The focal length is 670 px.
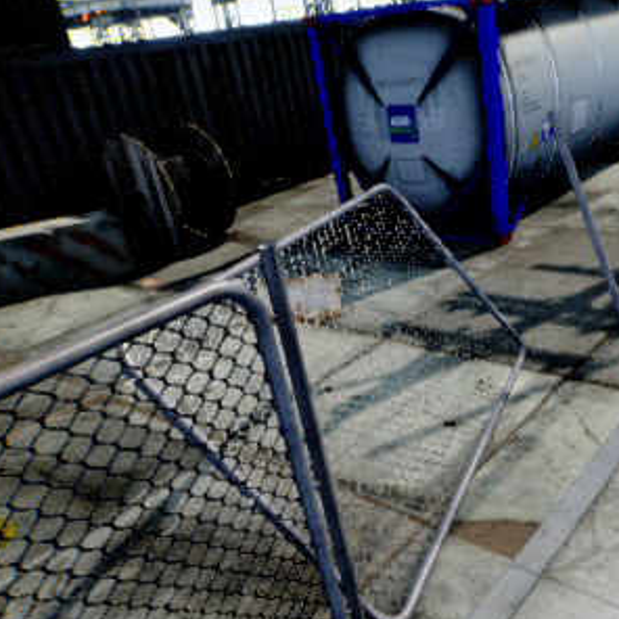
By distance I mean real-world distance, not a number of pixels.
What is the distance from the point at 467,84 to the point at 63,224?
591cm

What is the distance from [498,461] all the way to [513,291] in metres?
3.24

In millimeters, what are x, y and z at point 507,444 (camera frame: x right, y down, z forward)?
(1482, 1006, 4732)

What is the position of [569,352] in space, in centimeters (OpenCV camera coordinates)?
(241, 39, 581)

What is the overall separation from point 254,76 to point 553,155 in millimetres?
6382

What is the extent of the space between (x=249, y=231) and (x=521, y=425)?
778 cm

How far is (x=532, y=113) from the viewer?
9009 mm

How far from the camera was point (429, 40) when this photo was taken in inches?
346

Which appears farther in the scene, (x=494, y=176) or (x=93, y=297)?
(x=93, y=297)

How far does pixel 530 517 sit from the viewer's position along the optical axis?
396cm

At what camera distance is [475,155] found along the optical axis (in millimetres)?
8885

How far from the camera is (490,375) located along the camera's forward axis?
5734 mm

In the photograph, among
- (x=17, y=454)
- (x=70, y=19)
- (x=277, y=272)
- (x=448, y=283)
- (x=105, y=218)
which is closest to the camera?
(x=277, y=272)

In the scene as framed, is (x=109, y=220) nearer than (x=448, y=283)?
No

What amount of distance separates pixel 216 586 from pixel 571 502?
2276 mm

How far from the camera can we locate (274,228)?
1180 cm

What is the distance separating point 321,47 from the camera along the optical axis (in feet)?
32.8

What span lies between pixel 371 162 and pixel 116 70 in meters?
4.55

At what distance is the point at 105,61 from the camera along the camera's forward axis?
38.8ft

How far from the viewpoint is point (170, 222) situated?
35.2 ft

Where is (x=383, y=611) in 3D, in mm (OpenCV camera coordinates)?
(420, 1686, 3567)

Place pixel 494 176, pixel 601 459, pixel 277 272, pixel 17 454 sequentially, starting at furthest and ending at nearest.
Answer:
pixel 494 176 > pixel 17 454 > pixel 601 459 > pixel 277 272

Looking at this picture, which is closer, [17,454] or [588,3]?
[17,454]
